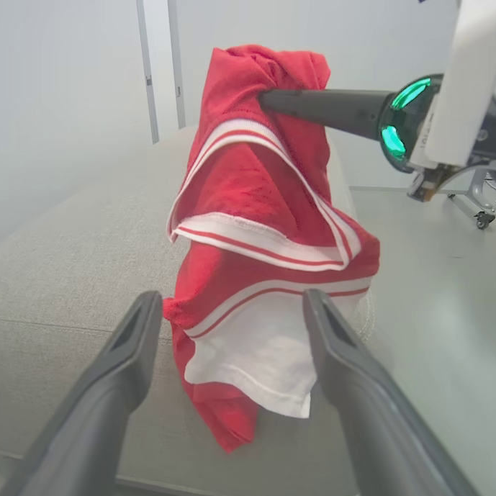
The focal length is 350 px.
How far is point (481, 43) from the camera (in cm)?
12.4
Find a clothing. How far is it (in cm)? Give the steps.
Position in the image: (278, 245)
Opposite edges: (265, 408), (283, 52)
Size in the image = sqrt((283 - 265)^2 + (408 - 52)^2) = 356 px
True size ≈ 24.3 cm
Depth = focal length * true size / size in the image = 350 * 24.3 / 356 = 23.9 cm
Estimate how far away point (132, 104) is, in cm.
133.2
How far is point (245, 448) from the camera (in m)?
0.371
